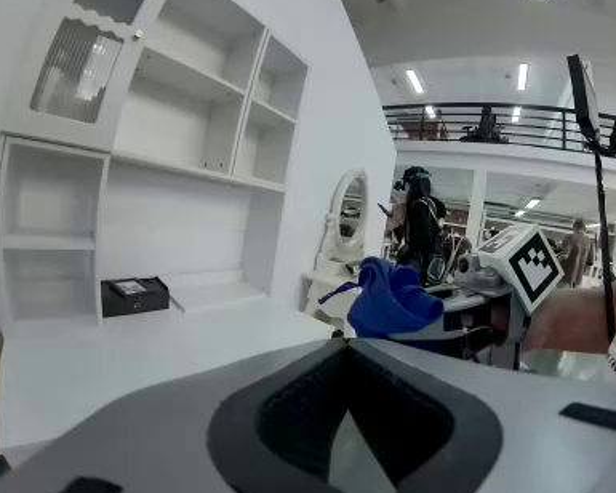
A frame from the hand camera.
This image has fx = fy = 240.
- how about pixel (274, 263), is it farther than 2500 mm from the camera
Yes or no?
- no
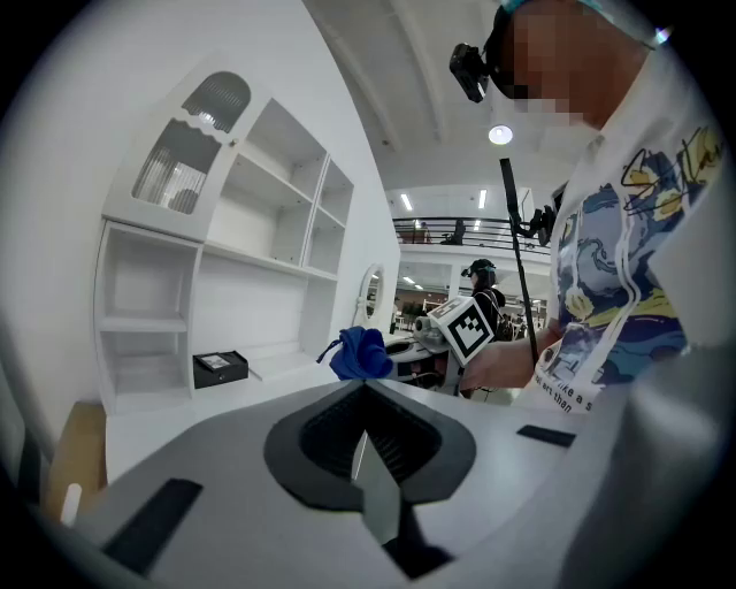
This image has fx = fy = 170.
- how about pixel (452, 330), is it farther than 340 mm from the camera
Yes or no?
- no
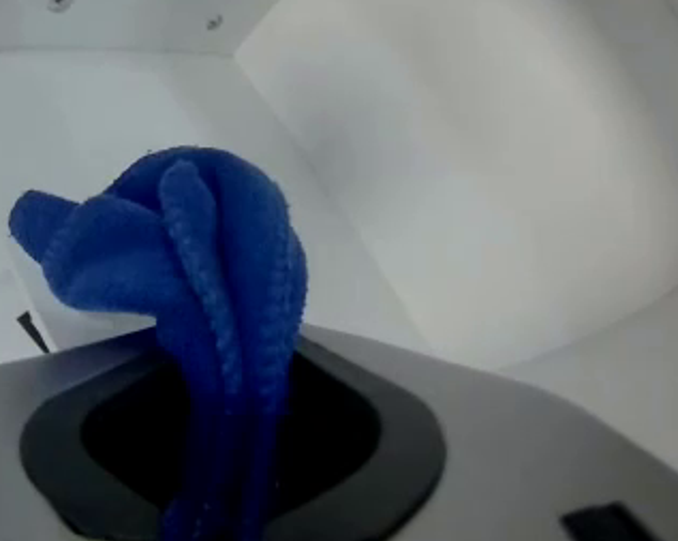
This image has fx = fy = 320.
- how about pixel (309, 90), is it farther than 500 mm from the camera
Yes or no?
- no
